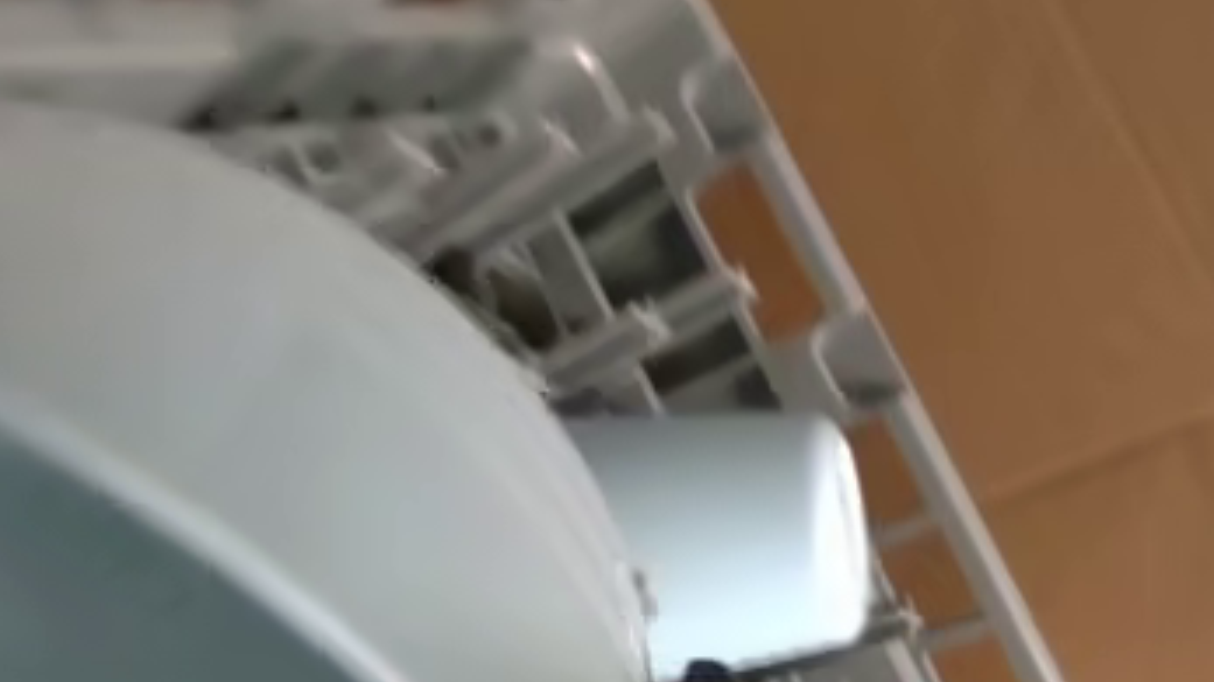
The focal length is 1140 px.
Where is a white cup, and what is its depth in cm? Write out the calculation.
Position in the image: (729, 543)
Edges: (706, 415), (751, 670)
Size in the image = sqrt((751 - 706)**2 + (670 - 415)**2) = 259 px
Physical size ~ 6.4 cm
Depth = focal length * physical size / size in the image = 1140 * 6.4 / 259 = 28.2 cm
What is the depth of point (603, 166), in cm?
40.3
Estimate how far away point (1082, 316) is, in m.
0.514
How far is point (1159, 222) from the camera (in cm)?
48.8
